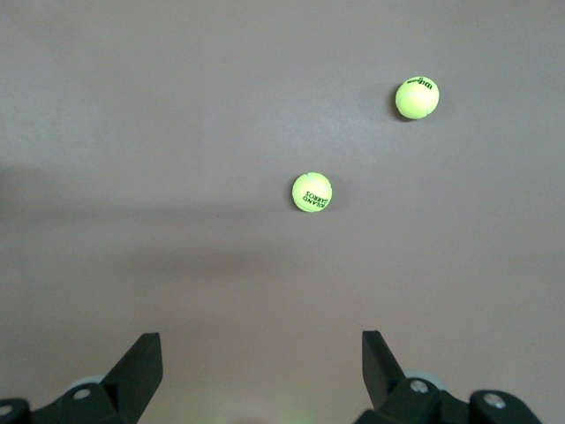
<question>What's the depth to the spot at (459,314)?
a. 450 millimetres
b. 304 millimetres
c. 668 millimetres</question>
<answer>c</answer>
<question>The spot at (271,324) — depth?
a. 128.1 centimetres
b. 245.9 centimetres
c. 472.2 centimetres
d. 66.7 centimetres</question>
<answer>d</answer>
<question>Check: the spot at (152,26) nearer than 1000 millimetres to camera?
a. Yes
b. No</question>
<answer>a</answer>
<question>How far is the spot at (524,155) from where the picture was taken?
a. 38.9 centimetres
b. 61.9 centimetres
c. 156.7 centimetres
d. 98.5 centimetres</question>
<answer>b</answer>
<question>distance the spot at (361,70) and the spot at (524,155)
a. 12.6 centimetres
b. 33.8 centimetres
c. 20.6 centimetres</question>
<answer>b</answer>
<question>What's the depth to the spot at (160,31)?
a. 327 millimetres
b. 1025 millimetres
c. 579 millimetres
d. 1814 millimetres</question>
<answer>c</answer>
